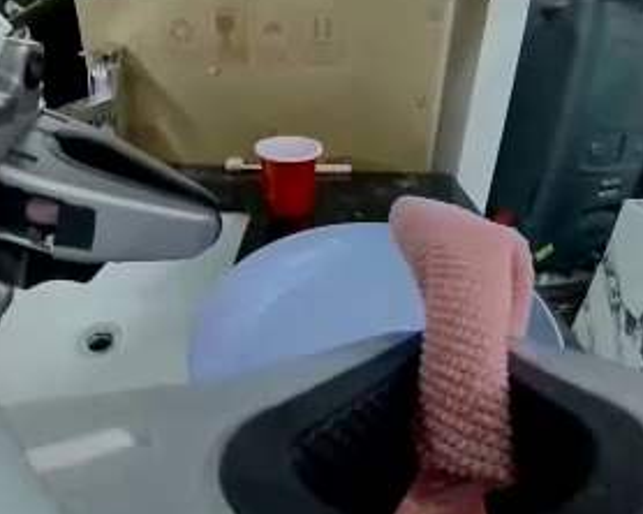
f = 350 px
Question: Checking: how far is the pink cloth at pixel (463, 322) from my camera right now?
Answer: 8.3 centimeters.

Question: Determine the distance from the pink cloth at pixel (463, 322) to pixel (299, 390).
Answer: 4.1 centimeters.

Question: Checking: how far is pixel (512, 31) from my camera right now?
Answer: 53.9 centimeters.

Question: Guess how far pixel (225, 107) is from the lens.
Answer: 47.4 centimeters.

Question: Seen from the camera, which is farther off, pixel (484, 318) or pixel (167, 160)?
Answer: Pixel (167, 160).

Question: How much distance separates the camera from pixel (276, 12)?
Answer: 37.4 centimeters.

